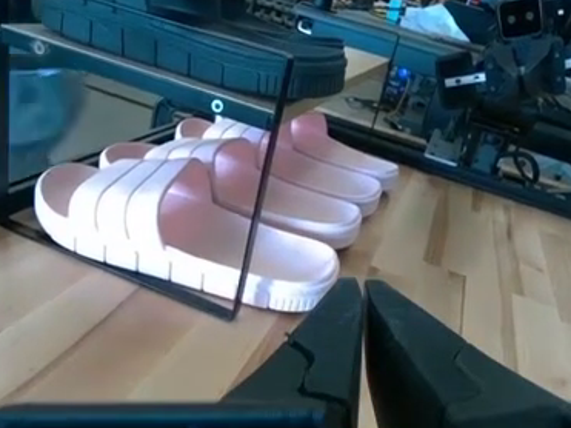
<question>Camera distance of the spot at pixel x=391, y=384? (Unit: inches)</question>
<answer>Its depth is about 3.1 inches.</answer>
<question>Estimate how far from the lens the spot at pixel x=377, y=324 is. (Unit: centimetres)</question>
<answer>About 8.6 centimetres from the camera.</answer>
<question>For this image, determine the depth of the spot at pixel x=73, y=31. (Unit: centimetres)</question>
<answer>37.0 centimetres, roughly.</answer>
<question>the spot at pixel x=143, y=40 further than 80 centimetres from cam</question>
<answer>no</answer>
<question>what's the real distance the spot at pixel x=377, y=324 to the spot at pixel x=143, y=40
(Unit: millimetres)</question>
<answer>Roughly 319 millimetres in a straight line.</answer>
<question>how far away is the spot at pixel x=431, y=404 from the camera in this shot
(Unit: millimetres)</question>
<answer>It's about 60 millimetres away.</answer>
